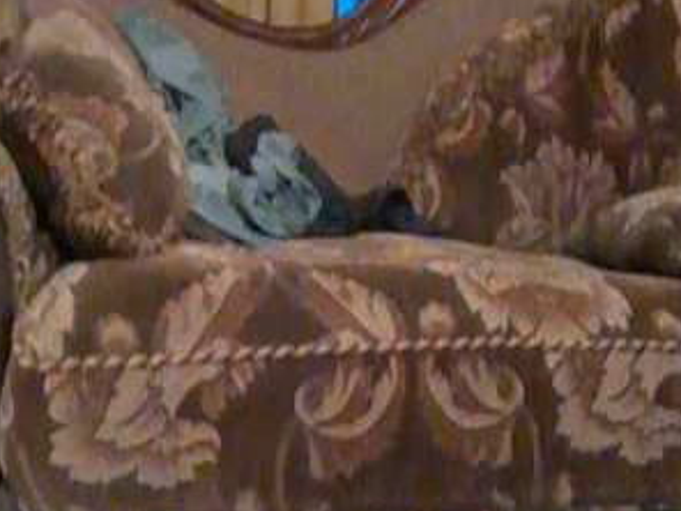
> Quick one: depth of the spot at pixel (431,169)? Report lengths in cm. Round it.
153 centimeters.
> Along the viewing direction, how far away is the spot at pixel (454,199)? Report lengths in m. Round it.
About 1.52 meters from the camera.
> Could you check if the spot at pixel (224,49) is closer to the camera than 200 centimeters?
Yep.
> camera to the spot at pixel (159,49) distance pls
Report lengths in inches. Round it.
It's about 61 inches away.
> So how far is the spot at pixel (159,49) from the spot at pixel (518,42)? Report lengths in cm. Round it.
Estimated: 76 centimeters.
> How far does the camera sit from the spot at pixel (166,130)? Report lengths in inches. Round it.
Close to 41 inches.
